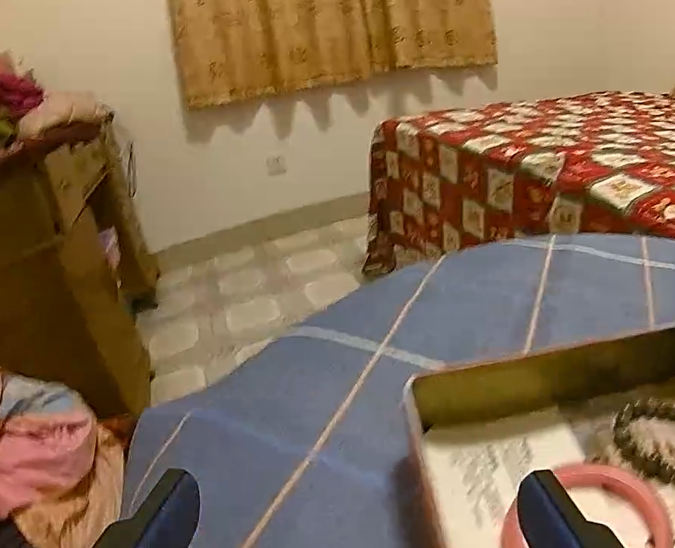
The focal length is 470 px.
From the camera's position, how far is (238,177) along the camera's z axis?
2146 millimetres

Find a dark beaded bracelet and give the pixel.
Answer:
(669, 440)

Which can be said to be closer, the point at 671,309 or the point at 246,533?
the point at 246,533

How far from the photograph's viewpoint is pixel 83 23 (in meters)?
1.62

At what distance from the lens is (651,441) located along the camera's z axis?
0.20m

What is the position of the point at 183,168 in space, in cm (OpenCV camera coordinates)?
(-70.0, -49.7, 204.1)

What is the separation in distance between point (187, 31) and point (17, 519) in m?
1.85

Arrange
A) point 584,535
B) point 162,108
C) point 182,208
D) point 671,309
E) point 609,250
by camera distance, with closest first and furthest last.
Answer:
point 584,535
point 671,309
point 609,250
point 162,108
point 182,208

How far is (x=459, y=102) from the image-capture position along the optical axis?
2307 millimetres

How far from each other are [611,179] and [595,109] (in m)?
0.85

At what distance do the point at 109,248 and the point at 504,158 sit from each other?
3.954 ft

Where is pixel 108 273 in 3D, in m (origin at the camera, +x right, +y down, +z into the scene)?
(-0.632, -0.020, 1.196)

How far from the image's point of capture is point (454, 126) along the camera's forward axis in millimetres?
1094

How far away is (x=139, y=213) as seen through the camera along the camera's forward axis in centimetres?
204.5

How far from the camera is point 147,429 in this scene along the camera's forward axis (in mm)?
285

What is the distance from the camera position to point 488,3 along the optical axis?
204.7 cm

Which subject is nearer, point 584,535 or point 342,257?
point 584,535

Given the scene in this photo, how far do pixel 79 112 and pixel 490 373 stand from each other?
143.9cm
